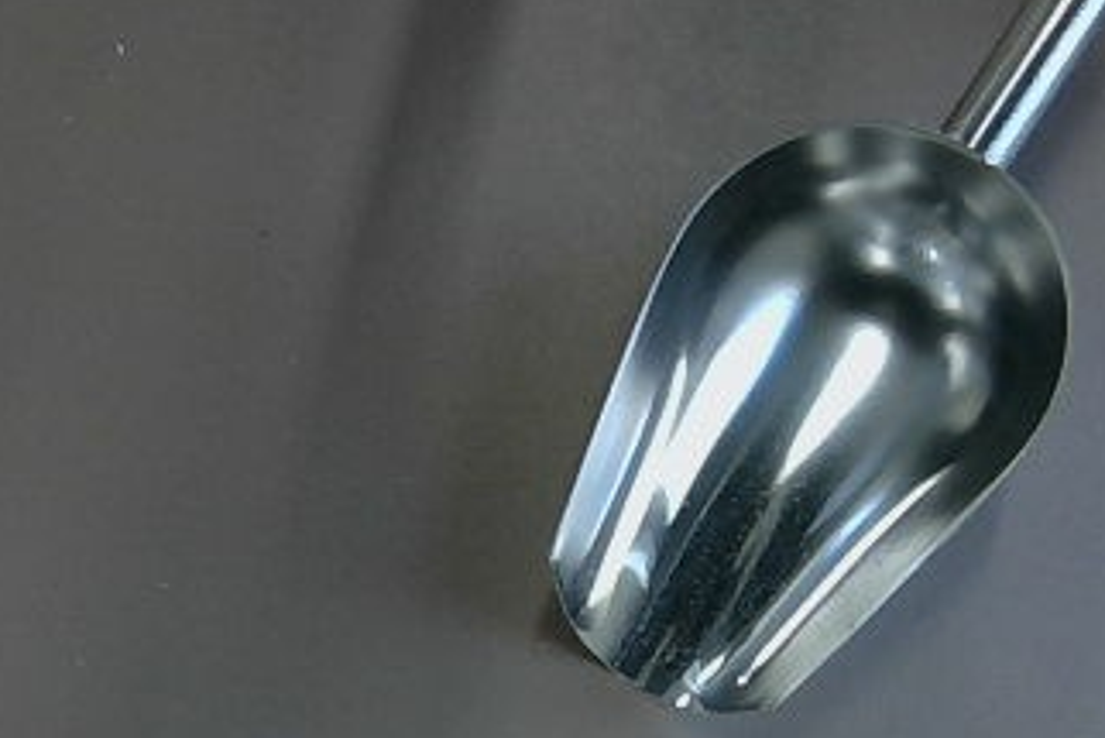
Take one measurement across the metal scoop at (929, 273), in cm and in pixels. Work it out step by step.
True size ≈ 8.5 cm
Edges: (797, 142), (1050, 394)
Size in the image = sqrt((1050 - 797)^2 + (394 - 142)^2) = 357 px
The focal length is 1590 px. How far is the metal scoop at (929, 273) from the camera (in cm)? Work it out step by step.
Distance = focal length * true size / size in the image = 1590 * 8.5 / 357 = 37.9 cm
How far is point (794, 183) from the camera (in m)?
0.381
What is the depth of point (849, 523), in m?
0.383
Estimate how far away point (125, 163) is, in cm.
42.4
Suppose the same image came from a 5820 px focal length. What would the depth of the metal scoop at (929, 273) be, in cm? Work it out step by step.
Distance = focal length * true size / size in the image = 5820 * 8.5 / 357 = 138.6 cm
